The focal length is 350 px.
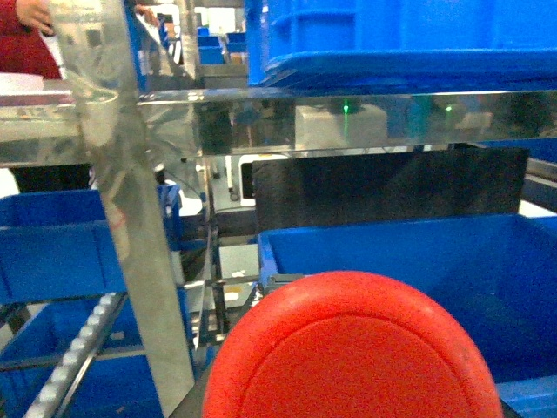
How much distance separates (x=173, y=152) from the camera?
0.221m

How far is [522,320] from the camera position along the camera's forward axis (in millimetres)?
607

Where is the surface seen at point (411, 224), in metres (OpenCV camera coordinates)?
(0.213, 0.014, 0.596)

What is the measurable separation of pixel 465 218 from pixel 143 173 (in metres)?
0.560

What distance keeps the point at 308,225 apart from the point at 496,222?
1.105 ft

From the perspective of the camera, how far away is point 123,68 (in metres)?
0.193

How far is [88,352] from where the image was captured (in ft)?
1.992

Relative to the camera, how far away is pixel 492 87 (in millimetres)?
295

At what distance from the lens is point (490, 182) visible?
615mm

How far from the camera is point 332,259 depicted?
596mm

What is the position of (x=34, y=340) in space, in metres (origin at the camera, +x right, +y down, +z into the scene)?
(-0.765, 0.380, 1.064)

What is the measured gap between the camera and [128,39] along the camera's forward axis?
0.188 meters

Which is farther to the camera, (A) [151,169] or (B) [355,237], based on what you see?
(B) [355,237]

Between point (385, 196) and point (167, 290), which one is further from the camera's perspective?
point (385, 196)

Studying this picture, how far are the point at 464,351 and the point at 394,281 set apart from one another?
0.062 ft

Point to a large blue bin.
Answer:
(392, 248)

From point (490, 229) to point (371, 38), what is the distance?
535 millimetres

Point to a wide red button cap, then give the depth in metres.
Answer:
[357,348], 0.061 metres

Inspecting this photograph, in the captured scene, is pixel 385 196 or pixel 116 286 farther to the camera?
pixel 116 286
